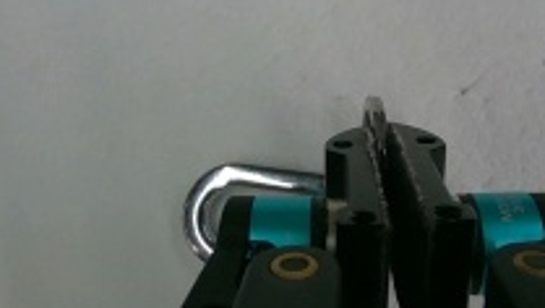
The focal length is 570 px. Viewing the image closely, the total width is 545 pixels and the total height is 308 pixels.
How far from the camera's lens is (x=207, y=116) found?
0.131m

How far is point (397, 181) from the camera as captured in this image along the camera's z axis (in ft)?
0.293

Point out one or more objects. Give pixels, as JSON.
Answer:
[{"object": "silver metal ring", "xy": [209, 194]}]

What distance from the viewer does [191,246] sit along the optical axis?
4.95 inches

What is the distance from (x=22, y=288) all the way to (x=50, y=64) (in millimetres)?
51

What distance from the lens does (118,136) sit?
5.20 inches

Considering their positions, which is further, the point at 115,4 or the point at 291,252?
the point at 115,4

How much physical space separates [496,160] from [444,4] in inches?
1.51

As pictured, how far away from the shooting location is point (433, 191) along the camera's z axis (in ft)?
0.259

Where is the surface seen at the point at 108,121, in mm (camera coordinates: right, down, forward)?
(-37, -7, 133)

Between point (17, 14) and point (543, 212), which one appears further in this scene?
point (17, 14)

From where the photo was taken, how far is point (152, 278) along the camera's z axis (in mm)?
127

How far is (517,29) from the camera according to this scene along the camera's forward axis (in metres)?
0.126

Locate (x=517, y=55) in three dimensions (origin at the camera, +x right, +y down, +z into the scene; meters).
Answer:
(0.056, -0.022, 0.126)

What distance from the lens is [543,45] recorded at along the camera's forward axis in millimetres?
125

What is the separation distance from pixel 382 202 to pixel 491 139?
55 mm

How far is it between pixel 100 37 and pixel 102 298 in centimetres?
6.0
